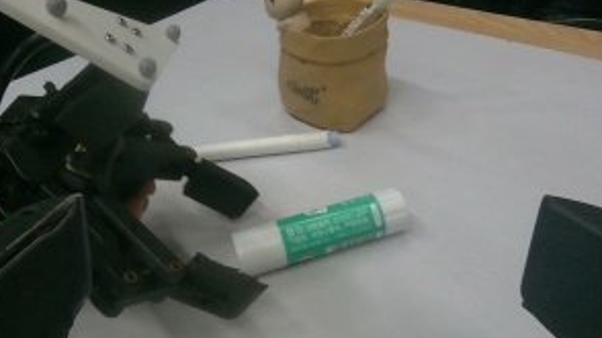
Given the tan cup and the glue stick, return the one closer to the camera. the glue stick
How wide is the glue stick from the gripper's point of view in millimetres? 24 millimeters
How big is the glue stick along its longest side in millimetres? 94 millimeters
